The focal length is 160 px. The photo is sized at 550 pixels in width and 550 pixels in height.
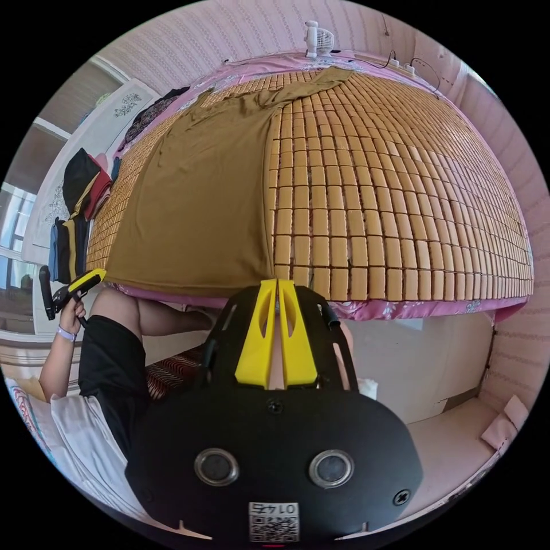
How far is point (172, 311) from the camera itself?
56.2 centimetres

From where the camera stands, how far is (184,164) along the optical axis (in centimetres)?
29.2

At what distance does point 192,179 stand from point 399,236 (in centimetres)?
38.4

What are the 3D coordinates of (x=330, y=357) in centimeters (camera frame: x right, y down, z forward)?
(2.4, 3.4, 6.4)

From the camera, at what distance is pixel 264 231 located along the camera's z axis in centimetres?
21.1

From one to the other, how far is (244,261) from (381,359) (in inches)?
30.69

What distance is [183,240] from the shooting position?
0.251 m

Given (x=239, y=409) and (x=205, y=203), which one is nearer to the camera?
(x=239, y=409)

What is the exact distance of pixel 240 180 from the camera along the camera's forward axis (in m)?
0.238

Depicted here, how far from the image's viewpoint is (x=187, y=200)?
0.867 ft

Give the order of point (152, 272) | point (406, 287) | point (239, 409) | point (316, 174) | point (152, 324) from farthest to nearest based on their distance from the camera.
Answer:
point (152, 324) > point (152, 272) > point (316, 174) > point (406, 287) > point (239, 409)

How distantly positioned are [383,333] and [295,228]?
70.2cm

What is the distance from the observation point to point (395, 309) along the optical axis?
18.3 centimetres

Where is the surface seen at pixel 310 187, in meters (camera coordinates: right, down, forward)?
(0.050, -0.137, 0.210)

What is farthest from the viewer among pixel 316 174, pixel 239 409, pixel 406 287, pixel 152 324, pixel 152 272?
pixel 152 324

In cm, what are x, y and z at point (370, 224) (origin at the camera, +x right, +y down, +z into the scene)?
(12.4, -7.4, 18.2)

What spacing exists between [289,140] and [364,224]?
0.681ft

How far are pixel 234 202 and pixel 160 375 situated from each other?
1.534 ft

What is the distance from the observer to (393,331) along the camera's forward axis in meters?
0.613

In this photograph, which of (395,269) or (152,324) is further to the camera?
(152,324)

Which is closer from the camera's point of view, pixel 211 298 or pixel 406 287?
pixel 406 287

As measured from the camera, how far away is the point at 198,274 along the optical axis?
0.233 metres

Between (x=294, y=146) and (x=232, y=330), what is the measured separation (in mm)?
301
